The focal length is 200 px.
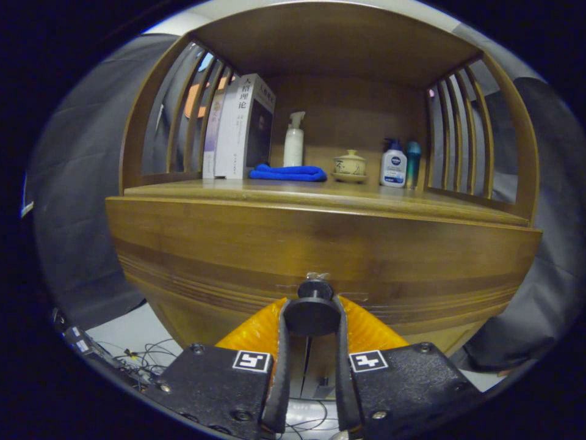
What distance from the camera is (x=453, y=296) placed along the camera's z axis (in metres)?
0.132

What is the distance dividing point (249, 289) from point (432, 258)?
16.0 centimetres

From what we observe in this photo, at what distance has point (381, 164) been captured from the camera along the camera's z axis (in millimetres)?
458

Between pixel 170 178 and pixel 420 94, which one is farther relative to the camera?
pixel 420 94

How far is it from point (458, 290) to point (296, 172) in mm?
321

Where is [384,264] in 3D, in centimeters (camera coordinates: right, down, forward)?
(7.1, 4.0, 13.7)

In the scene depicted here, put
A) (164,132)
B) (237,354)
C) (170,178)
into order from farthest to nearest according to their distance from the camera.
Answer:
(164,132) > (170,178) > (237,354)

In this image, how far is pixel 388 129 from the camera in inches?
16.98

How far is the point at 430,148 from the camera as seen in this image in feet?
1.316

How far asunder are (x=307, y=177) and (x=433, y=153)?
1.191 ft

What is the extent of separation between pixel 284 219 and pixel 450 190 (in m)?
0.389

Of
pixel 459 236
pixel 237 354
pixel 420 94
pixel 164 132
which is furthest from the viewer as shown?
pixel 164 132

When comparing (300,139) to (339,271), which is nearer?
(339,271)

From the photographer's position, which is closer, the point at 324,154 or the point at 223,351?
the point at 223,351

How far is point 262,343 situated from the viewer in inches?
3.23

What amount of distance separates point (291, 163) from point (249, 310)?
0.369m

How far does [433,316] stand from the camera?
5.53 inches

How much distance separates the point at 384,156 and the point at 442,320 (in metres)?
0.420

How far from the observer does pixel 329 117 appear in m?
0.452

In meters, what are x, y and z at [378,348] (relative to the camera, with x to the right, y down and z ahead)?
(0.039, 0.072, 0.068)

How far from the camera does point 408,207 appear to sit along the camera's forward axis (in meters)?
0.131

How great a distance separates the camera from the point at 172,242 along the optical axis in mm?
166

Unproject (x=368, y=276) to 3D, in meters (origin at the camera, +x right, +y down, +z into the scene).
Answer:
(0.059, 0.052, 0.142)
